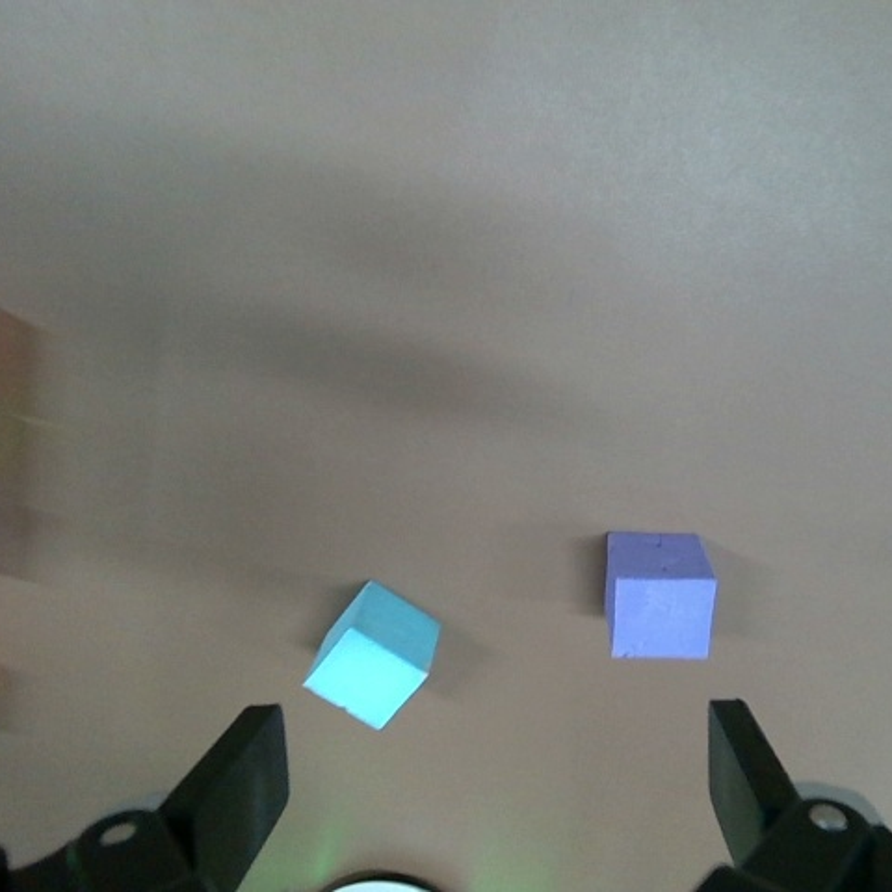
Which arrow key, left or right, moves a cursor on this image from the light blue cube near 376,658 toward the purple block near 660,580?
[a] right
[b] left
[a] right
If the purple block near 660,580 and the light blue cube near 376,658 were packed in a box in reverse order from how the photo shows them, which side would the light blue cube near 376,658 be on, right or left?
[a] left
[b] right
[b] right
